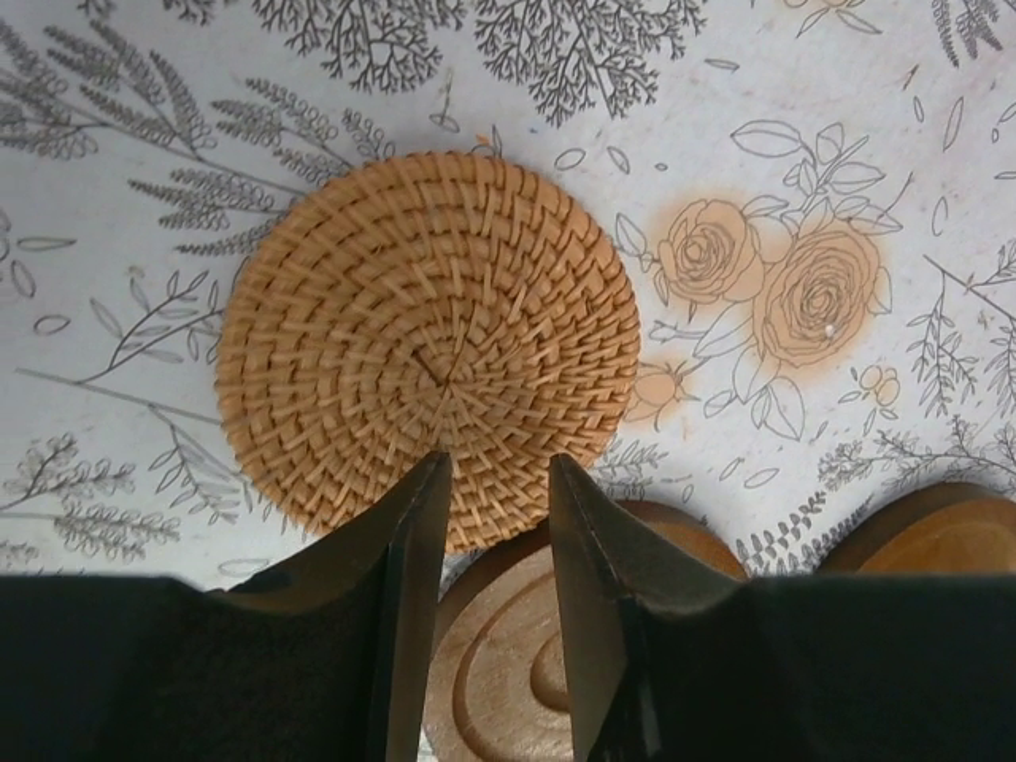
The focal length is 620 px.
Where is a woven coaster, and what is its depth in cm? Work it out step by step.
Location: (427, 348)
Edges: (224, 320), (633, 377)
Apparent size = √((633 - 224)² + (377 - 320)²) = 413 px
Real size ≈ 9.5 cm
Depth = focal length × real size / apparent size = 620 × 9.5 / 413 = 14.3 cm
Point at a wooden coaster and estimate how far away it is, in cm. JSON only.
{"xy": [510, 659], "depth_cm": 17.9}
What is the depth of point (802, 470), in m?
0.197
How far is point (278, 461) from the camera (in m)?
0.139
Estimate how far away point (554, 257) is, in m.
0.139
